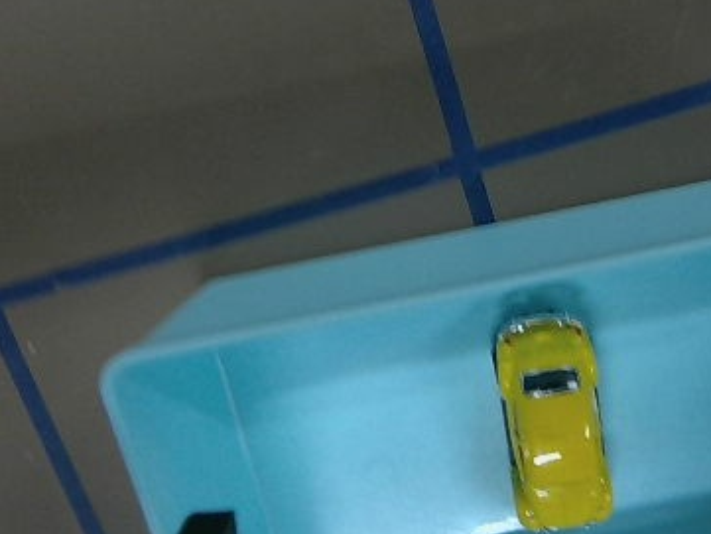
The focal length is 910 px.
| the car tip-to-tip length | 10.4 centimeters. |
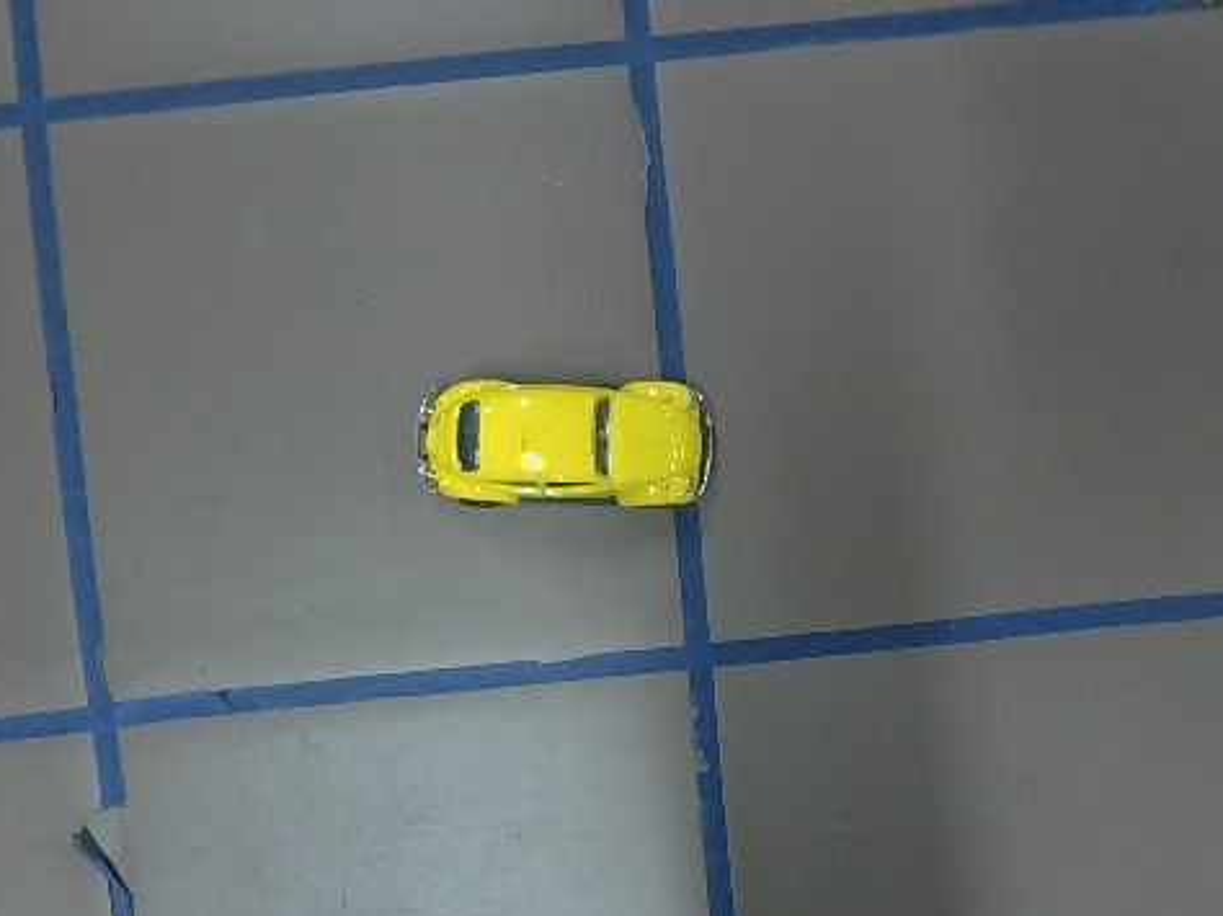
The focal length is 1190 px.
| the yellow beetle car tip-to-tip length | 11.4 centimeters. |
